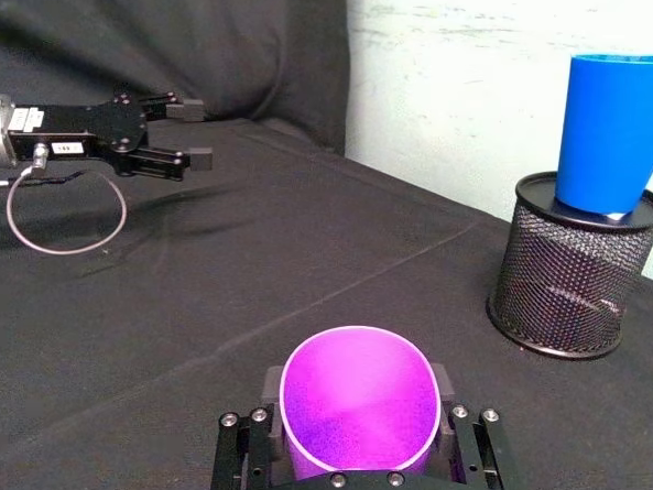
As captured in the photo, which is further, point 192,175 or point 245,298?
point 192,175

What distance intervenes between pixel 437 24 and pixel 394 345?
2.491 ft

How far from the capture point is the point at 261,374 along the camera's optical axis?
270mm

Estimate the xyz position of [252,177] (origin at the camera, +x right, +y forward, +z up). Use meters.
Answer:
(-0.097, 0.572, 0.089)

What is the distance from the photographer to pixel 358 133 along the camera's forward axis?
1.031m

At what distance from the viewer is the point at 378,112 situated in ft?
3.136

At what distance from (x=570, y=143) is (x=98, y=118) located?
0.347 m

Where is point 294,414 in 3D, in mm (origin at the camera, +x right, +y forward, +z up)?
(-12, 160, -63)

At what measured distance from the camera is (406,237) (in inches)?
16.92

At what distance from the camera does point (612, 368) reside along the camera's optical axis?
10.80 inches

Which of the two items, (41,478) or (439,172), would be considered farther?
(439,172)

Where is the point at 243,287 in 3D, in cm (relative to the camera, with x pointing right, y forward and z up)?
(-6.7, 35.2, -3.5)

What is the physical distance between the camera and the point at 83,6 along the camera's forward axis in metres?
0.622

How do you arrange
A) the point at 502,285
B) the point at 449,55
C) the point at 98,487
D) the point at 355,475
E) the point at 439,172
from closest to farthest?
1. the point at 355,475
2. the point at 98,487
3. the point at 502,285
4. the point at 449,55
5. the point at 439,172

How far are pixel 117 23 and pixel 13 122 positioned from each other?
41.7cm

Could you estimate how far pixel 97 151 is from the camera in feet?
1.143

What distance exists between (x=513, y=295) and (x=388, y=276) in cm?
10.8

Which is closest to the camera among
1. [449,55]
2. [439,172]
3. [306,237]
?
[306,237]

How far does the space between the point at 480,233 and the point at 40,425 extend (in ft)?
1.265

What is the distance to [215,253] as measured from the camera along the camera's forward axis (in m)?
0.399

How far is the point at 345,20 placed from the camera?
2.770 feet

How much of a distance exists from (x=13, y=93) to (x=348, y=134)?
26.57 inches
